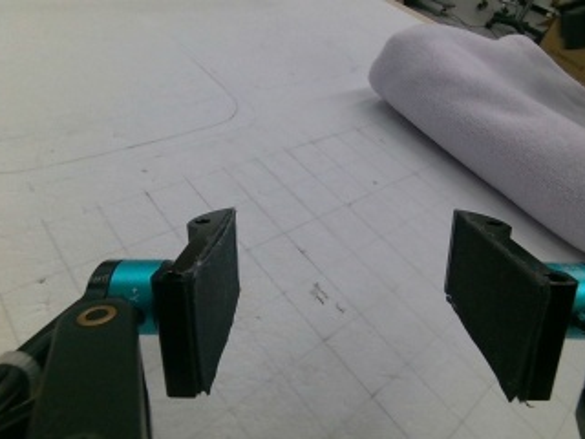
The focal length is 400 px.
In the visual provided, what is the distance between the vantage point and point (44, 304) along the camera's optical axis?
0.419ft

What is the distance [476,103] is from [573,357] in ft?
0.45

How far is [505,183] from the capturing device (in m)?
0.21

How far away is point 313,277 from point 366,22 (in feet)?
1.14

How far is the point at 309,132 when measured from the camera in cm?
23.4

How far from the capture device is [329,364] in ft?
0.44

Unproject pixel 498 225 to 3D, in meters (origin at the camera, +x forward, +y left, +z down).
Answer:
(0.090, -0.048, 0.001)

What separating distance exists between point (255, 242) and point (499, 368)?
4.19 inches

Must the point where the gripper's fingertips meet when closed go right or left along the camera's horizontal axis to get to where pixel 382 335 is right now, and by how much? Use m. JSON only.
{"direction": "right", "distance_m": 0.020}

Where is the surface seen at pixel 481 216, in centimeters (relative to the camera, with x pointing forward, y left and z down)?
(9.4, -4.6, -0.1)

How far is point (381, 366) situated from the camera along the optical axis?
0.448 ft

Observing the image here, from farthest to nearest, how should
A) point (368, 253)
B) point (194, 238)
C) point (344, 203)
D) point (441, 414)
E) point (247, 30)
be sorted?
point (247, 30), point (344, 203), point (368, 253), point (441, 414), point (194, 238)

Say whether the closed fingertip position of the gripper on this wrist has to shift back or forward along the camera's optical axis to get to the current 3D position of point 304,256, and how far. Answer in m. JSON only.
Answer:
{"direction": "forward", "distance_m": 0.052}

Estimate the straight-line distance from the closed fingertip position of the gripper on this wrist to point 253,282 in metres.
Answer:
0.05

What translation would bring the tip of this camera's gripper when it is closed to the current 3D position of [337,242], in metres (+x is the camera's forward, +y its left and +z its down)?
(0.062, -0.006, 0.003)

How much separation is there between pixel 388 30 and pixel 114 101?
310 mm

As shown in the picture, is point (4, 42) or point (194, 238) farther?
point (4, 42)

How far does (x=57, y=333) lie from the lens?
0.207ft

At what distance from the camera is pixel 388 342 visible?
144 mm

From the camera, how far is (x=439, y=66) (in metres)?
0.23

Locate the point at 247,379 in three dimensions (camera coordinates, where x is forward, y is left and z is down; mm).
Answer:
(124, 14, 50)

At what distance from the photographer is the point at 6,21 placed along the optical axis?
25.0cm

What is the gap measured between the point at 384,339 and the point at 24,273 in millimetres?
126

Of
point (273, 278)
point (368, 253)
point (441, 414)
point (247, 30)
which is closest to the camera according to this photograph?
point (441, 414)

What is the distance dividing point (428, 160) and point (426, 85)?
0.146 ft

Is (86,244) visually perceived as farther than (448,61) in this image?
No

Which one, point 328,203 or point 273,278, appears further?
point 328,203
